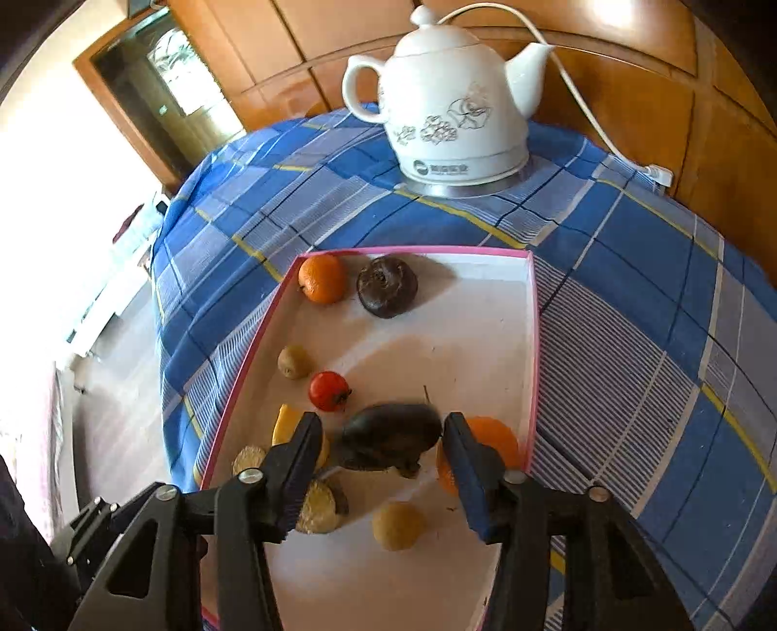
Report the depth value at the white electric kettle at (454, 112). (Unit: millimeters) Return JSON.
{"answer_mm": 190}
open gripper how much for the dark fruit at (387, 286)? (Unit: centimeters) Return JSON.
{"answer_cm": 4.2}
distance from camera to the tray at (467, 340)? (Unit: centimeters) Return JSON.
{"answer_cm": 18.7}
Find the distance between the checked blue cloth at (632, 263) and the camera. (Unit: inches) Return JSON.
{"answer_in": 6.8}
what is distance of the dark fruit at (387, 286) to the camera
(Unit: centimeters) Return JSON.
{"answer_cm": 20.1}
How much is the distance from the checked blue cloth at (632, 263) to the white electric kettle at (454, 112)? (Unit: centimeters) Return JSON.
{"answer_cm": 19.1}
